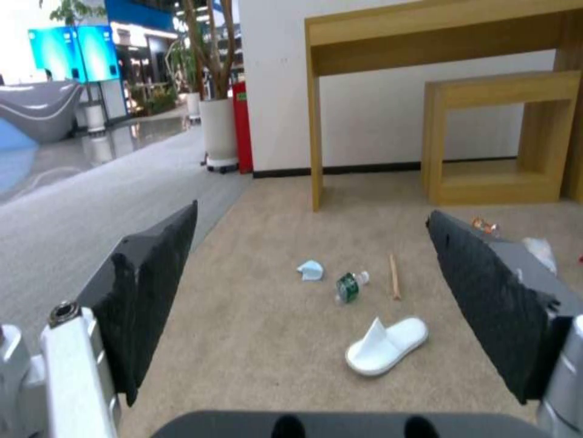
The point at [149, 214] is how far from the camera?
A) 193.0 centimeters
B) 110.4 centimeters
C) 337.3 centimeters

A

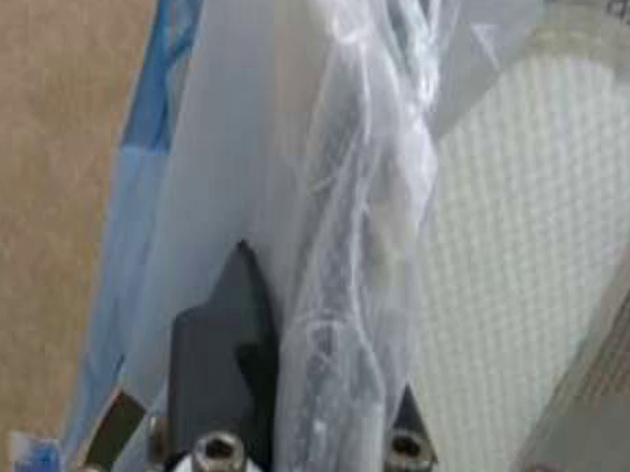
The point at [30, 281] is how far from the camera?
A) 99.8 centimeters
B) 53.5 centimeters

B

